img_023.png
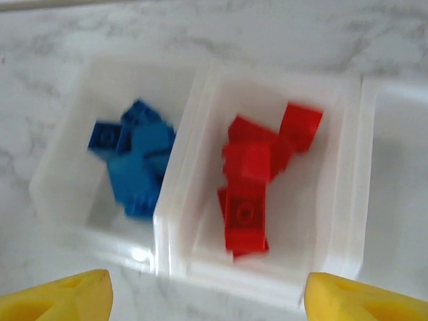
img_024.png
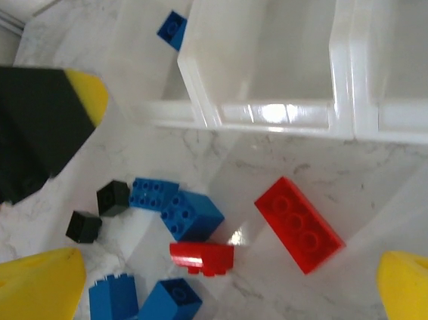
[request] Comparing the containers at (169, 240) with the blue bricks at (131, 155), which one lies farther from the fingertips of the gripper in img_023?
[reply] blue bricks
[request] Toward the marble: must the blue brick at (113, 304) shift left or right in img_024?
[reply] right
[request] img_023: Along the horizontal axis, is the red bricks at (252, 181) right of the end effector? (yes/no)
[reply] Yes
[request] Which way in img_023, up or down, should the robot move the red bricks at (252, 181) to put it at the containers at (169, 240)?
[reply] down
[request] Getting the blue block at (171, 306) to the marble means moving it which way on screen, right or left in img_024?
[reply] right
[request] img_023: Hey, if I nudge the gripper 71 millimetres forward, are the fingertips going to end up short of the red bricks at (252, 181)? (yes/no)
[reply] Yes
